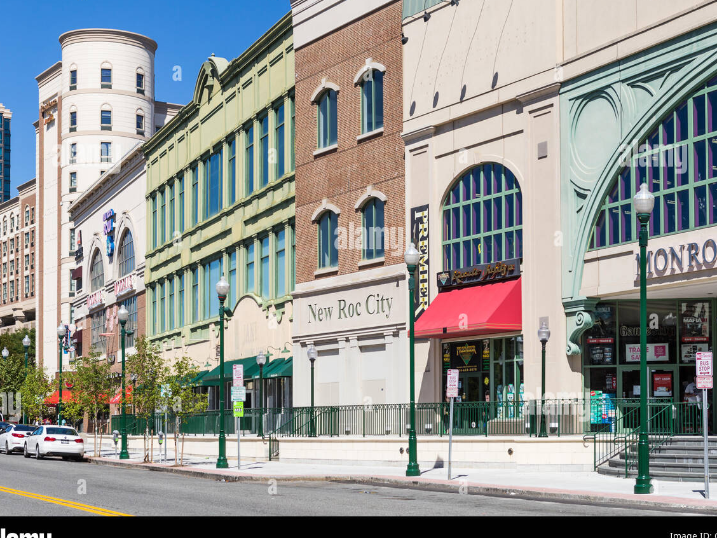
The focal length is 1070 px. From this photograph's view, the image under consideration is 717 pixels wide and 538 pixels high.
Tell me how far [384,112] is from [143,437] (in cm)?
2325

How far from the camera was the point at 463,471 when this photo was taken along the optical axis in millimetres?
30145

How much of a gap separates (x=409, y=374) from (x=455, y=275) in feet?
13.9

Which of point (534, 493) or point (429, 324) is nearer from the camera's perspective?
point (534, 493)

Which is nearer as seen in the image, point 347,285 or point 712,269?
point 712,269

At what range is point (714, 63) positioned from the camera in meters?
27.9

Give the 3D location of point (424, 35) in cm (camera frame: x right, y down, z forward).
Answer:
(233, -819, 3764)

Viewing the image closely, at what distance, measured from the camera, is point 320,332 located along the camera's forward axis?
42.7 meters

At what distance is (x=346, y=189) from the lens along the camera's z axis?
41194 mm

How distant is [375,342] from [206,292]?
1891cm

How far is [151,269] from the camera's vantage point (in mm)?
65560

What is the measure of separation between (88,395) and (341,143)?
18.1 meters

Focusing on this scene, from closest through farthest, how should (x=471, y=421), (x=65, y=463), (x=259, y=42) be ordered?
(x=471, y=421)
(x=65, y=463)
(x=259, y=42)

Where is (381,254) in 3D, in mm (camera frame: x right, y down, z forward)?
(854, -526, 39525)

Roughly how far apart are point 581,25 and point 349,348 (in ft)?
50.8

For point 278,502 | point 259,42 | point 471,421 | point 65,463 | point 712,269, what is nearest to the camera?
point 278,502

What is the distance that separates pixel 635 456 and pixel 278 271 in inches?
921

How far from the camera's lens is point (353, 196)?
40.8 metres

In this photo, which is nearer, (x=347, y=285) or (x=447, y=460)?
(x=447, y=460)

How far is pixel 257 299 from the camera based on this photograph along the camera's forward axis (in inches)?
1904

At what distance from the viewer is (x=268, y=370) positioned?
46.1m

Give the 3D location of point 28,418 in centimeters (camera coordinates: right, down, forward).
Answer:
(-2115, 957, 6914)
